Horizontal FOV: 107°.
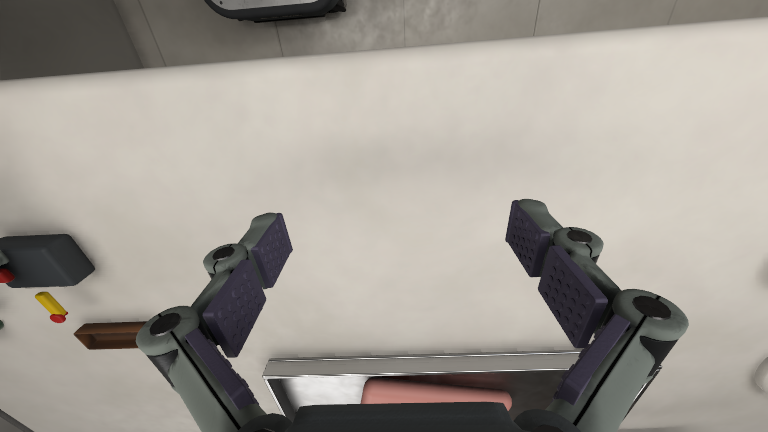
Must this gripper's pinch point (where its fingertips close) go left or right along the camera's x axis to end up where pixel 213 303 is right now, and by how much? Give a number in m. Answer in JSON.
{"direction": "left", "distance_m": 0.059}

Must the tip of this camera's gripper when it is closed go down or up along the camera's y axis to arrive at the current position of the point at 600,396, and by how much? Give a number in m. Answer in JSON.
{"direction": "down", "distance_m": 0.034}

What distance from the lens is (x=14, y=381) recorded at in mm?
792

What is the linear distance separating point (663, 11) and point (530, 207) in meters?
1.50

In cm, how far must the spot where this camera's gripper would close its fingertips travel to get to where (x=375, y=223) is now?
36.2

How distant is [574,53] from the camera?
14.29 inches

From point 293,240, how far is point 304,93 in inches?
10.05

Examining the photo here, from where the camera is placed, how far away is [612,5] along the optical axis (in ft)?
3.36

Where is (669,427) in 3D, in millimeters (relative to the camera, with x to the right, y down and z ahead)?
(859, 636, 864)

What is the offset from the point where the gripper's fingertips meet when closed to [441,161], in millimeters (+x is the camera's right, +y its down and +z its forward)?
(82, -88, 300)

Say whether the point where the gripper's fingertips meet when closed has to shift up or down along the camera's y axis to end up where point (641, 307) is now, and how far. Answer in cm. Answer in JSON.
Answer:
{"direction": "down", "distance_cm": 1.9}

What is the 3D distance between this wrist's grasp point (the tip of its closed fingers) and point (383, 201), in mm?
339

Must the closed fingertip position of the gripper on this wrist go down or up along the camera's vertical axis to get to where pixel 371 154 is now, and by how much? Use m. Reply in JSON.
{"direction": "up", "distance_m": 0.098}

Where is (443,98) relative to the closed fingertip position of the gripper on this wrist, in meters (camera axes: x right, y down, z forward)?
(0.076, -0.165, 0.253)

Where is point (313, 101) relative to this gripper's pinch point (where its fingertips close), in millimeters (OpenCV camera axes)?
(-103, -163, 258)

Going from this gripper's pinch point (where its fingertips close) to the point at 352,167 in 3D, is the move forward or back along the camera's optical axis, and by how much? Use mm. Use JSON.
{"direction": "forward", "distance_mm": 307}

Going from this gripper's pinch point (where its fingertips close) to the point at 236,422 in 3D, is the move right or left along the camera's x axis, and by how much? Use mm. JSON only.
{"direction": "left", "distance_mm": 39}

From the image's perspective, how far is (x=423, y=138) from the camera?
1.384 feet

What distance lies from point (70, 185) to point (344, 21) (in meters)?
0.97

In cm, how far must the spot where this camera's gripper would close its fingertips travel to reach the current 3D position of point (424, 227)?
37.0
